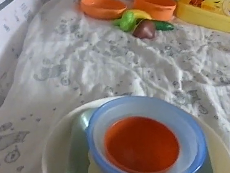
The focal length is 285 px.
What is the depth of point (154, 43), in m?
0.472
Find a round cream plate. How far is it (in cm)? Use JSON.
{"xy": [223, 160], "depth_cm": 26.8}
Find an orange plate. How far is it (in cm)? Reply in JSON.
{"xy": [102, 6], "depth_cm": 55.4}
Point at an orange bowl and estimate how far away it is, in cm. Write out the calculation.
Position in the image: (141, 145)
Edge pixels: (104, 136), (178, 155)
Span in the image = sqrt((178 - 104)**2 + (155 - 136)**2) = 76 px
Actual span ~ 6.4 cm
Distance = focal length * actual span / span in the image = 285 * 6.4 / 76 = 24.0 cm
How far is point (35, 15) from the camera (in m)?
0.558
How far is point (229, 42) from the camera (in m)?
0.538
